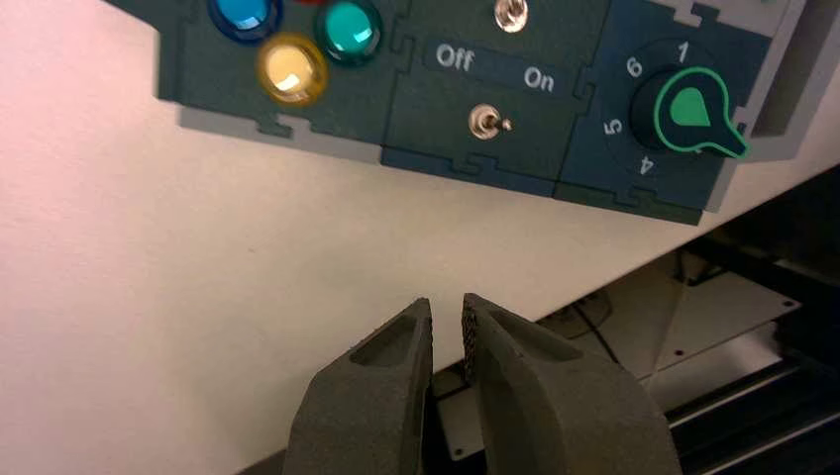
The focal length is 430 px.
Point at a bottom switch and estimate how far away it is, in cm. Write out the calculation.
Location: (485, 121)
Opposite edges: (471, 110), (498, 132)
Size in the image = √((498 - 471)² + (132 - 110)²) = 35 px
Physical size ≈ 1.9 cm
Depth = focal length · physical size / size in the image = 430 · 1.9 / 35 = 23.3 cm
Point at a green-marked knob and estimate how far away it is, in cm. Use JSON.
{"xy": [690, 111], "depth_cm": 22.5}
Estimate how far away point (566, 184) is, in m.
0.253
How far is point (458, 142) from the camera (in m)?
0.239
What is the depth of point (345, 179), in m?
0.318
